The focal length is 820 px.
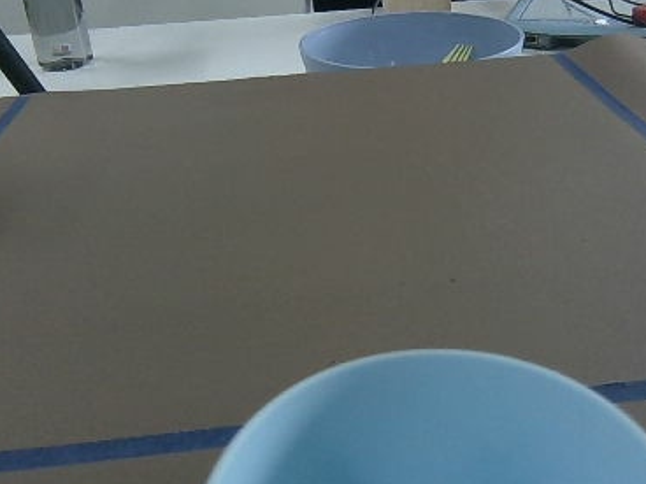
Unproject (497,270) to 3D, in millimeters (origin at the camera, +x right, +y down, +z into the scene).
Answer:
(75, 12, 346)

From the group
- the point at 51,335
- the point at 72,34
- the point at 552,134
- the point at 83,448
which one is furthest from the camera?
the point at 72,34

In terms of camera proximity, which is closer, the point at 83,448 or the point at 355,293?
the point at 83,448

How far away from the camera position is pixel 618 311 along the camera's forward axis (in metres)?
0.31

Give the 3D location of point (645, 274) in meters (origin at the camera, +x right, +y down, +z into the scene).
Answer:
(0.135, 0.014, 0.334)

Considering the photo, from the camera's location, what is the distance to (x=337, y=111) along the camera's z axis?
540 mm

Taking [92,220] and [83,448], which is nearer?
[83,448]

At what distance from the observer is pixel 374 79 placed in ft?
1.96

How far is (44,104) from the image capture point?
23.57 inches

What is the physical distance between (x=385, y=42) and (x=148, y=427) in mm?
579

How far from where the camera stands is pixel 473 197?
1.352ft

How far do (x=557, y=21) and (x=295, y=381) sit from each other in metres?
0.82

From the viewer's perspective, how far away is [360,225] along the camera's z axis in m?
0.40

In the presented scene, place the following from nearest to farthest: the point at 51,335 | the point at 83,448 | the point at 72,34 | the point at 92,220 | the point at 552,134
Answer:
the point at 83,448, the point at 51,335, the point at 92,220, the point at 552,134, the point at 72,34

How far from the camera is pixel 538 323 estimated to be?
0.31 meters

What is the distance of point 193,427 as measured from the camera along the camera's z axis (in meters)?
0.28

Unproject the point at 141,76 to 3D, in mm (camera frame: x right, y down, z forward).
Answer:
(-219, -201, 1004)

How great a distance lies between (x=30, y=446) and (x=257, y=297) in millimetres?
107

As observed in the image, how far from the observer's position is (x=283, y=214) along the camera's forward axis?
41.1cm

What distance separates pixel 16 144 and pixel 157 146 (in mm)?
94

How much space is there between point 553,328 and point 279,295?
0.11 meters

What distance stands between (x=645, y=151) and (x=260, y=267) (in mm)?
230

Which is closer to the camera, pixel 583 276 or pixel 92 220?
pixel 583 276
